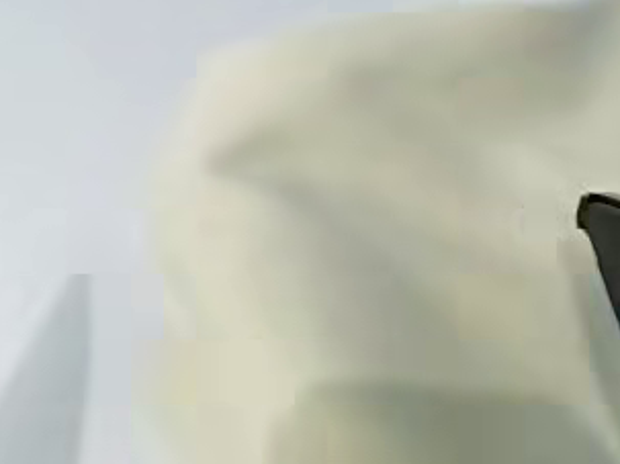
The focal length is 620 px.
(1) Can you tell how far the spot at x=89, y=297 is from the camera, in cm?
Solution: The depth of the spot at x=89, y=297 is 14.3 centimetres.
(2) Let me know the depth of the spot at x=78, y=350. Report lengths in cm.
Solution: The z-distance from the camera to the spot at x=78, y=350 is 13.6 centimetres.
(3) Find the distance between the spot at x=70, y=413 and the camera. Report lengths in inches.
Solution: The z-distance from the camera to the spot at x=70, y=413 is 5.0 inches.
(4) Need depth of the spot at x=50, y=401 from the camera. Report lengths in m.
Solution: From the lens, the spot at x=50, y=401 is about 0.129 metres away.
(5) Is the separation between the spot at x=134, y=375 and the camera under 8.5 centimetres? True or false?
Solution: false
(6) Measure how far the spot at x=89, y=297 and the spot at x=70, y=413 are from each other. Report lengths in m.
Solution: The Euclidean distance from the spot at x=89, y=297 to the spot at x=70, y=413 measures 0.027 metres.
